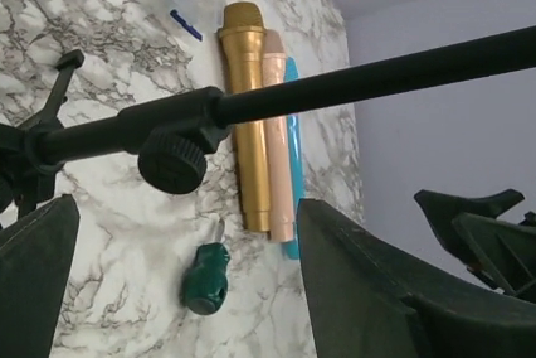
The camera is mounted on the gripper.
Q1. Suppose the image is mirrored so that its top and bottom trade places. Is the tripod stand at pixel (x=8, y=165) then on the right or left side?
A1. left

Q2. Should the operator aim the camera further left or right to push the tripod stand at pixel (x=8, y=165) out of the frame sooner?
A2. right

